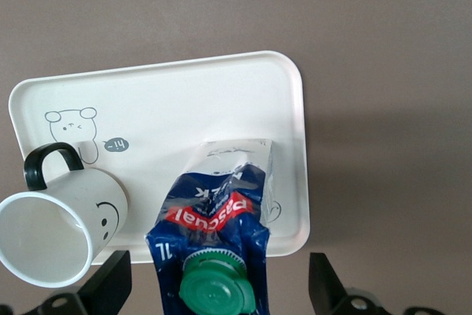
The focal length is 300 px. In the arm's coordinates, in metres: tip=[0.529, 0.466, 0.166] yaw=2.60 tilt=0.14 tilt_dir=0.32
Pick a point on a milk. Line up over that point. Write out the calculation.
Milk: pixel (214, 228)
Where the gripper would land: (223, 260)
Error right in the image ≈ -0.003 m
Error up in the image ≈ 0.019 m
Image right, in the arm's axes = (cos(yaw), sin(yaw)) = (cos(2.60), sin(2.60)) = (-0.857, 0.516)
Image up, in the arm's axes = (-sin(yaw), cos(yaw)) = (-0.516, -0.857)
Move = error right × image right + error up × image up = -0.003 × (-0.857, 0.516) + 0.019 × (-0.516, -0.857) = (-0.007, -0.018) m
New position = tip + move = (0.529, 0.466) + (-0.007, -0.018) = (0.522, 0.448) m
Length of the move = √((-0.007)² + (-0.018)²) = 0.019 m
Lined up to begin with (within 0.02 m)? 0.019 < 0.02, so yes
